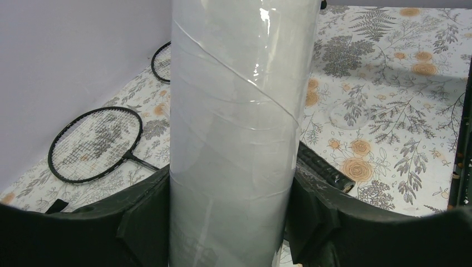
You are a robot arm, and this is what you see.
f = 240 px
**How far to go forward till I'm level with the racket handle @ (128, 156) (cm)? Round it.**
19 centimetres.

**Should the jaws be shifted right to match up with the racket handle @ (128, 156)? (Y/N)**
N.

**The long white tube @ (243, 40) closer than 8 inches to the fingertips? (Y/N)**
Y.

